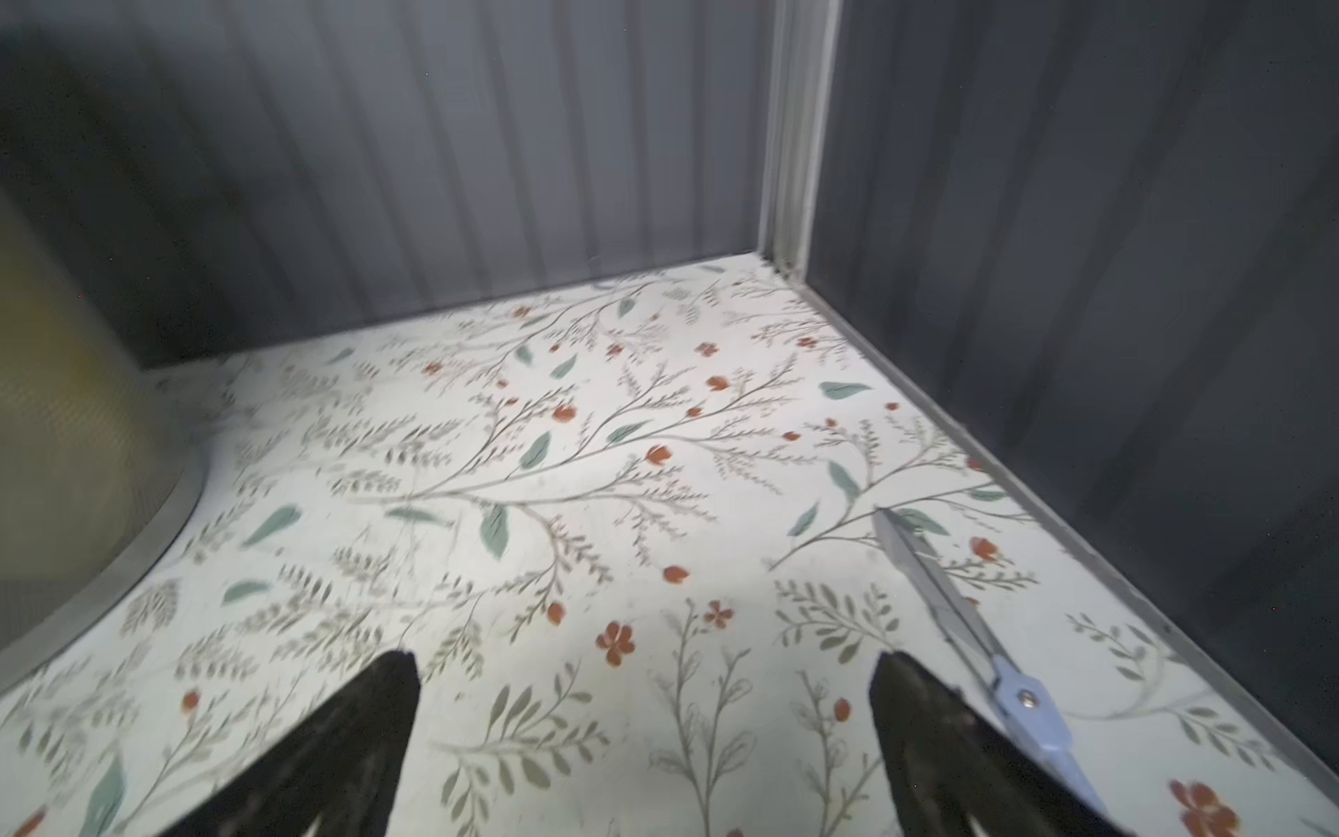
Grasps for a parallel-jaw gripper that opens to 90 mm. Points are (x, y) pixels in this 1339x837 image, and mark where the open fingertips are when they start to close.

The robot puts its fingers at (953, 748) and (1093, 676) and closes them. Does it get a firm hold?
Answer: Yes

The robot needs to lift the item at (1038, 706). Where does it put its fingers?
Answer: [[971, 723], [1075, 702]]

